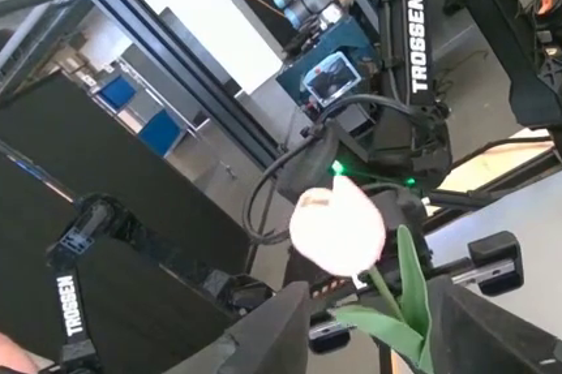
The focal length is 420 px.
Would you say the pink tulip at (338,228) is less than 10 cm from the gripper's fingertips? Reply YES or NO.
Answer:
YES
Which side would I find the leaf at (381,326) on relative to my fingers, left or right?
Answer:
right
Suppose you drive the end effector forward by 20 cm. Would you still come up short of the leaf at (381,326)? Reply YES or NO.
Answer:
NO
